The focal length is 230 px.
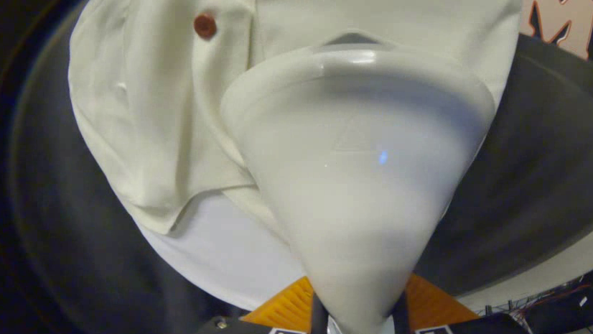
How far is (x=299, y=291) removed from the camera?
4.31 inches

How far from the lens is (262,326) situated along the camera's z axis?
0.233 ft

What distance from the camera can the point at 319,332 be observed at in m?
0.071

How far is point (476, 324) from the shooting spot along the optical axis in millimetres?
44

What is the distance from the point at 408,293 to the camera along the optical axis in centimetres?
9.1
